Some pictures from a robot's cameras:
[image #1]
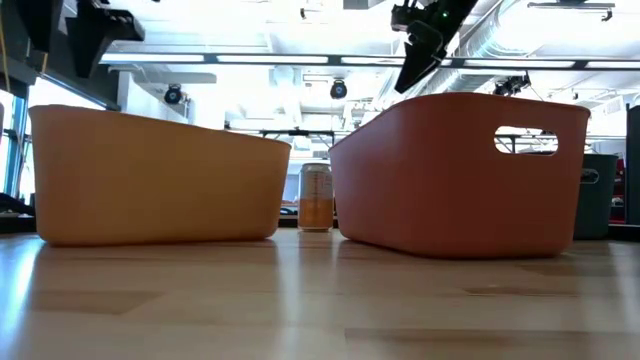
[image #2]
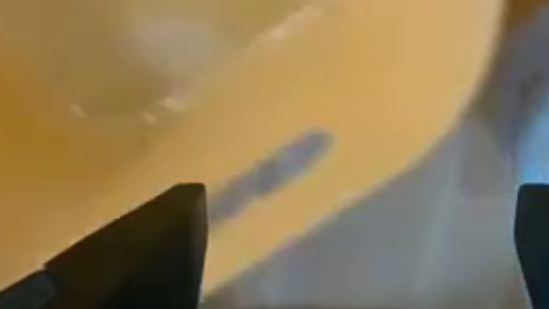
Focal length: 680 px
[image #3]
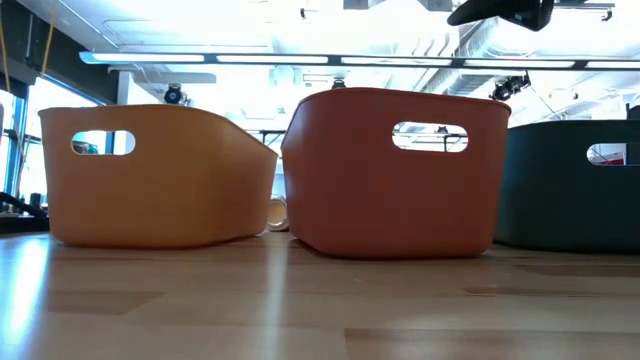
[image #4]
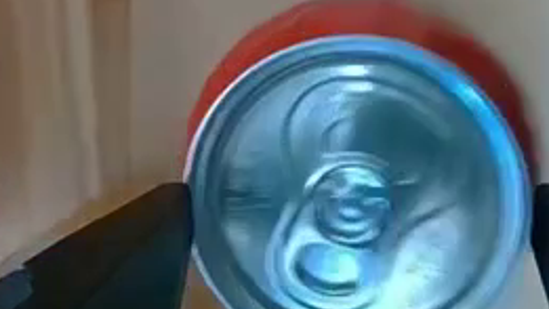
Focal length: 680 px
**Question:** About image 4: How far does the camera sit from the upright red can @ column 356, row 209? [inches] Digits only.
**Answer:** 4.2

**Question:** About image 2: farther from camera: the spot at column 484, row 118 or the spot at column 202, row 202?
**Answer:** spot at column 484, row 118

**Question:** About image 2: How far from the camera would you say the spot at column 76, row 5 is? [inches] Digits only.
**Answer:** 10.5

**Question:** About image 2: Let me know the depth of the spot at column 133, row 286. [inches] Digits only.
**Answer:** 2.9

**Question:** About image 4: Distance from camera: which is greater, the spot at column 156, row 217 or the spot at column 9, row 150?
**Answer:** spot at column 9, row 150

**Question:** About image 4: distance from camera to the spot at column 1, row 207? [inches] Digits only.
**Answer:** 10.2

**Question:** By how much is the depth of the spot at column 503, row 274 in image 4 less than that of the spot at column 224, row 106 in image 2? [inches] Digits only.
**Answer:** 6.7

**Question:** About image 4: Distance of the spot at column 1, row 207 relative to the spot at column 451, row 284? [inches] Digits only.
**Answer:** 7.9

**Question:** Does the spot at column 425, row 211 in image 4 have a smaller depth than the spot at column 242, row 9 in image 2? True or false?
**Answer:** true

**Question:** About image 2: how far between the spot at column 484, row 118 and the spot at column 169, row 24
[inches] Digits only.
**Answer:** 5.4

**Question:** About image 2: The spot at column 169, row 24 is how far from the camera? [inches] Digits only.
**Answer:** 10.7

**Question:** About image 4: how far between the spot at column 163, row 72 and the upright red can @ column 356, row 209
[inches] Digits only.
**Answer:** 5.7

